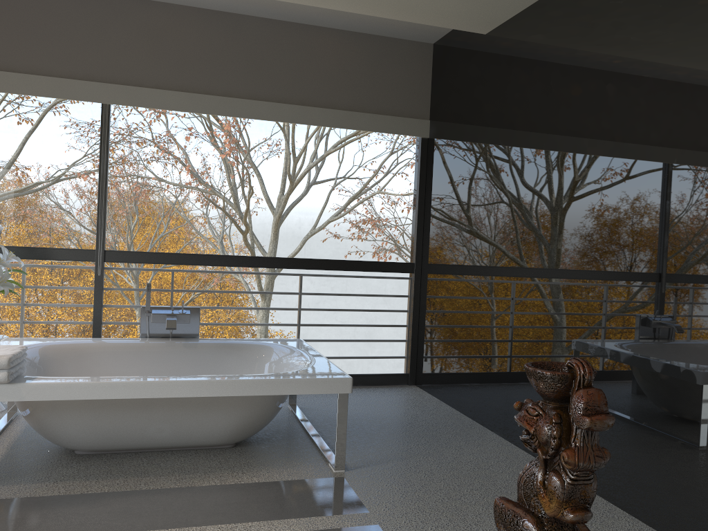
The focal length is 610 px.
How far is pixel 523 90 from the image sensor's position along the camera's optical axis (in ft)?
12.9

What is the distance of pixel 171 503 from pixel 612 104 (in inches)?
113

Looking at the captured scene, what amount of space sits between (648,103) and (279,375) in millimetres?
2253

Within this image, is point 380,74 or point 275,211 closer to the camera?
point 380,74

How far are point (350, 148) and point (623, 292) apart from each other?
4.83 meters

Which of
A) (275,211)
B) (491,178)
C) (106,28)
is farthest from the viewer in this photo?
(275,211)

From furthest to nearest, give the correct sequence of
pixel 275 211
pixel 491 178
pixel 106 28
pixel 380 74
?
pixel 275 211
pixel 380 74
pixel 106 28
pixel 491 178

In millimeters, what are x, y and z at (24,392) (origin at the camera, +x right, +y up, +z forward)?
(-1507, -609, 2805)

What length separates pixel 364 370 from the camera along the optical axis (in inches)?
280

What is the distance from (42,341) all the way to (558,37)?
144 inches

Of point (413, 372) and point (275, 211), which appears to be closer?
point (413, 372)

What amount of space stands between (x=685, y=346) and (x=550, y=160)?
1.40 metres

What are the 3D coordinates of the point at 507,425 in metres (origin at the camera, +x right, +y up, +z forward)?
(0.99, -1.07, 3.95)

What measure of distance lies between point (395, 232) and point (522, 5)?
3.82 m

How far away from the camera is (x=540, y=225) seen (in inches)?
145

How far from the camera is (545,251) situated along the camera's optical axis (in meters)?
3.63

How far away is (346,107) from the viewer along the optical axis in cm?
514

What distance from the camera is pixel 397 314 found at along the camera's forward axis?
24.1 ft

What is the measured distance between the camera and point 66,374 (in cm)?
381

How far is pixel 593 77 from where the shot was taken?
10.7 ft

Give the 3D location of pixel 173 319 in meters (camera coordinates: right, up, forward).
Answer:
(-1.20, -0.40, 4.10)

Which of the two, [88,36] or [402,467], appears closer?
[402,467]

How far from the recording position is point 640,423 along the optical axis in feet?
9.36
